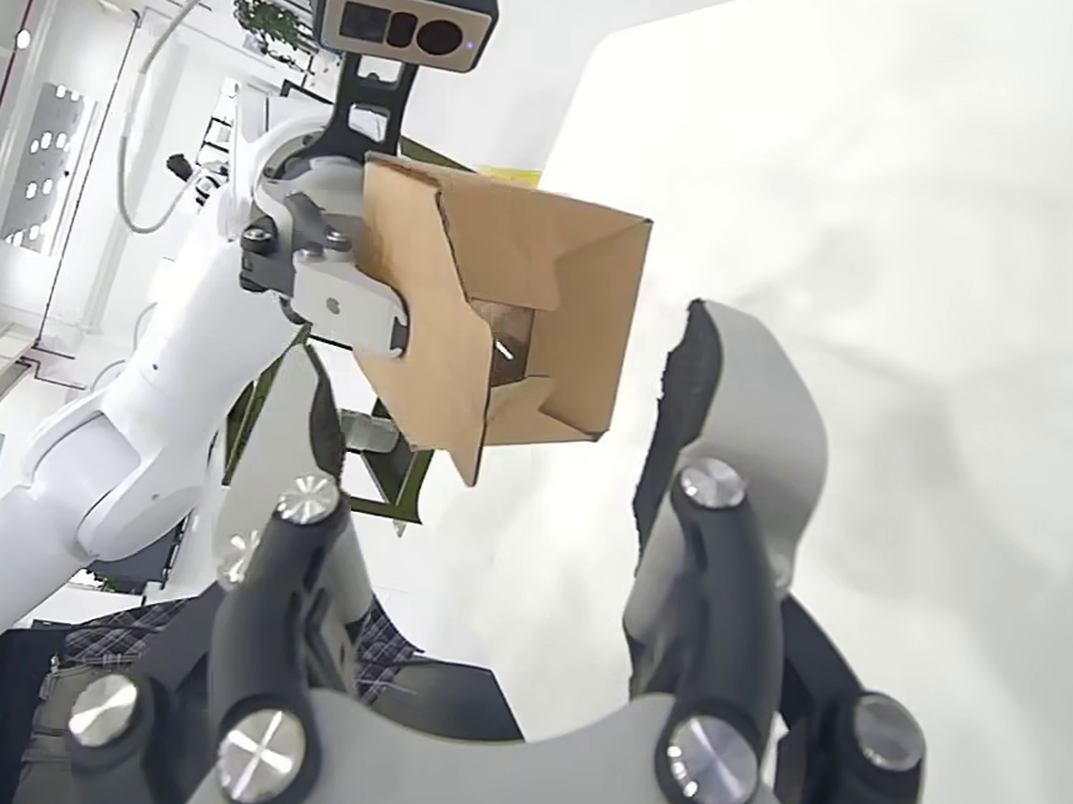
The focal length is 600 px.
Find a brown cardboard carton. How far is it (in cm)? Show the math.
Pixel: (516, 287)
Edges: (453, 459), (511, 184)
Size in the image = sqrt((511 - 453)**2 + (459 - 184)**2) = 281 px
Actual size ~ 8.1 cm
Distance from the camera = focal length * actual size / size in the image = 600 * 8.1 / 281 = 17.3 cm
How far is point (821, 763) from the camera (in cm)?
6.2
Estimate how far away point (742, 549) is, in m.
0.072
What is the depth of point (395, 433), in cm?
133.9
